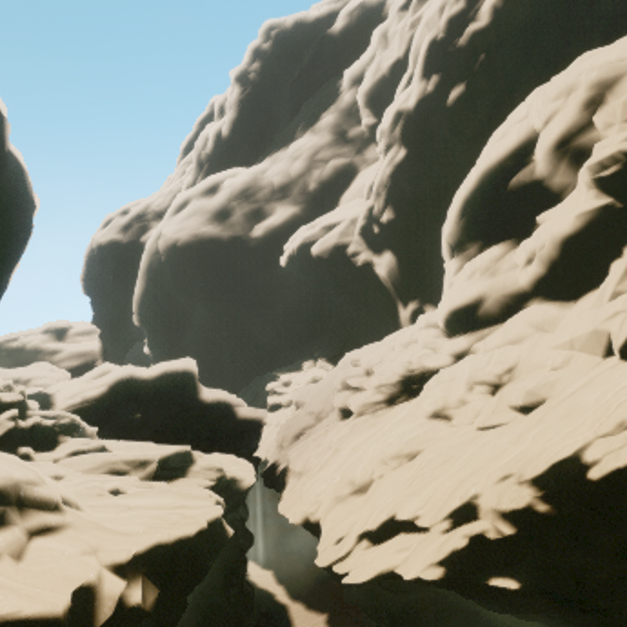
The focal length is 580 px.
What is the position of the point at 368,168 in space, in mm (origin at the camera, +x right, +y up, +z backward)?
(6436, 16050, -65958)

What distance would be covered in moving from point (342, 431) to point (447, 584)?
49.8 feet

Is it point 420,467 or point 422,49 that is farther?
point 422,49

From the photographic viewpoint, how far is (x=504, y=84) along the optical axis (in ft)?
135

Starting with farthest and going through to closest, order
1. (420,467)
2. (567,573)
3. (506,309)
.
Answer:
(506,309) → (420,467) → (567,573)

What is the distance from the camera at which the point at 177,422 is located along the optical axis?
30756 mm

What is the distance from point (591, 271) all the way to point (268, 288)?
159 feet

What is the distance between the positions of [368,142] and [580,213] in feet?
168

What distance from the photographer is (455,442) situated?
19.4 metres

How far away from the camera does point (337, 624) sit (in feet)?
109

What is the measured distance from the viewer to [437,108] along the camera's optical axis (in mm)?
46270

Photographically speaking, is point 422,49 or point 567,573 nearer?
point 567,573

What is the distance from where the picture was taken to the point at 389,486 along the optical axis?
1846 centimetres

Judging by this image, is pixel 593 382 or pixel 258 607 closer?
pixel 593 382

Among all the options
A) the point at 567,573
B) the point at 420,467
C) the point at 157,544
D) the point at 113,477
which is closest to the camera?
the point at 157,544

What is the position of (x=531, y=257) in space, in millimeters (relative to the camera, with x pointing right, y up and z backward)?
(8981, 2265, -23180)

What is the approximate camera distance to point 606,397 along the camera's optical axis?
43.8ft

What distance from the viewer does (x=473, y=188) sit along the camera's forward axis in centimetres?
2805

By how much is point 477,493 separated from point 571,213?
41.4 ft

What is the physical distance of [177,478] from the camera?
17244mm

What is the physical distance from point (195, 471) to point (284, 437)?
72.0ft

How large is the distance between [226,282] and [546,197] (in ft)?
168

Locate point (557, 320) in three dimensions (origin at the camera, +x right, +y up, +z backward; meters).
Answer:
(9.25, -0.30, -21.17)
